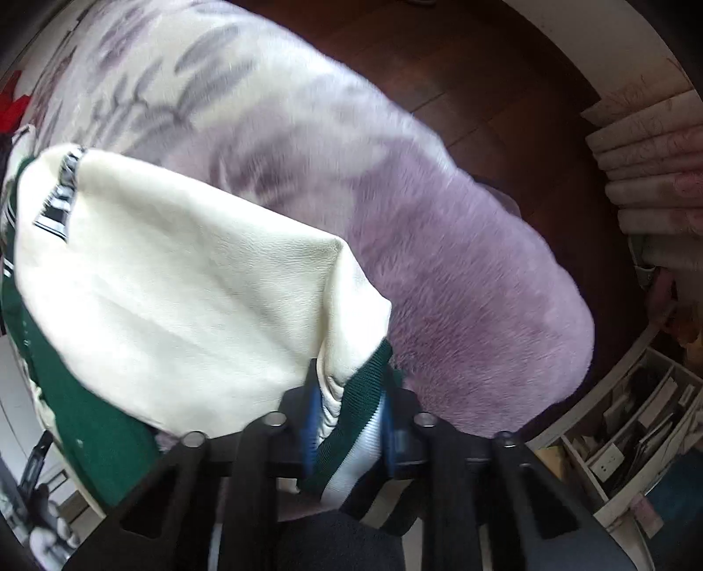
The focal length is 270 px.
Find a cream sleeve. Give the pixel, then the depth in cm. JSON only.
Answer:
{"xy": [183, 281], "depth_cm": 11.5}

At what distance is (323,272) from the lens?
10.8 centimetres

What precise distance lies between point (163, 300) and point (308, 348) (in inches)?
3.16

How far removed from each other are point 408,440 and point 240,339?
0.286 ft

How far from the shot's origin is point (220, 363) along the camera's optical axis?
11.9 centimetres

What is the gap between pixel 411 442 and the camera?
0.070 meters

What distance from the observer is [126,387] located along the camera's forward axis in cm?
10.8

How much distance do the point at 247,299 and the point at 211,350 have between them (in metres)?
0.034

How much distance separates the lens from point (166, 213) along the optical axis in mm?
102

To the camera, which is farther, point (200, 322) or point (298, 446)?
point (200, 322)

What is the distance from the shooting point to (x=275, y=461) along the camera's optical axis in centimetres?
6.3

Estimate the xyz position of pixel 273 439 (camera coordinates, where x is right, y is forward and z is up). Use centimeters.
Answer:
(-2.3, 6.9, -4.1)

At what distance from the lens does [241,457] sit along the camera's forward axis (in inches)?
2.32

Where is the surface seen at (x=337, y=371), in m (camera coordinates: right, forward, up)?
(-0.005, 0.096, -0.026)

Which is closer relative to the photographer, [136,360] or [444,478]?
[444,478]

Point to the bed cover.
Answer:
(461, 281)

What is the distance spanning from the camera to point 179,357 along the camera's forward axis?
11.8 cm

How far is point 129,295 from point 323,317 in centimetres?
11.1

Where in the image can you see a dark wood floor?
(461,78)
